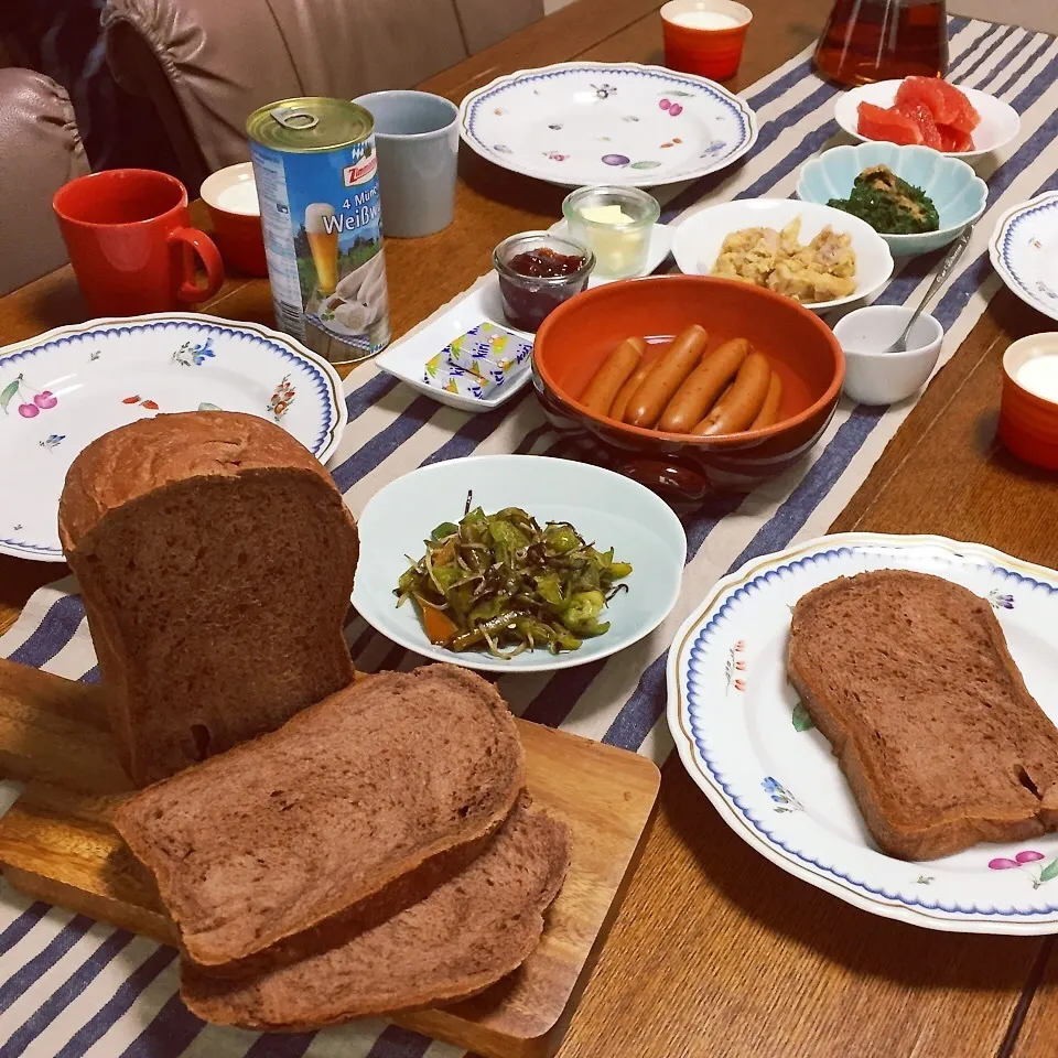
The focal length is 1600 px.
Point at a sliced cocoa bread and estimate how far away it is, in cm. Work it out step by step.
Pixel: (330, 817)
Endpoints: (164, 899), (511, 724)
Size in pixels = √((511 − 164)² + (899 − 724)²) = 389 px
Real size ≈ 16.1 cm
Depth = focal length × real size ÷ size in pixels = 1600 × 16.1 ÷ 389 = 66.2 cm
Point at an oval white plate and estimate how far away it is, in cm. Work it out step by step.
Pixel: (541, 498)
Endpoints: (363, 541), (683, 548)
Size in pixels = √((683 − 363)² + (548 − 541)²) = 320 px
Real size ≈ 15.8 cm
Depth = focal length × real size ÷ size in pixels = 1600 × 15.8 ÷ 320 = 79.0 cm
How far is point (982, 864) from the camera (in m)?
0.660
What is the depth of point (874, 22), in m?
1.192
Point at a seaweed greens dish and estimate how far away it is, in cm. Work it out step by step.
Pixel: (511, 584)
Endpoints: (399, 582), (626, 586)
Size in pixels = √((626 − 399)² + (586 − 582)²) = 227 px
Real size ≈ 10.6 cm
Depth = focal length × real size ÷ size in pixels = 1600 × 10.6 ÷ 227 = 74.7 cm
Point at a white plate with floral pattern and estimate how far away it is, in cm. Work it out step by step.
Pixel: (607, 125)
Endpoints: (460, 120), (755, 129)
Size in pixels = √((755 − 460)² + (129 − 120)²) = 295 px
Real size ≈ 21.2 cm
Depth = focal length × real size ÷ size in pixels = 1600 × 21.2 ÷ 295 = 115.0 cm
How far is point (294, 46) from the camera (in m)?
1.214
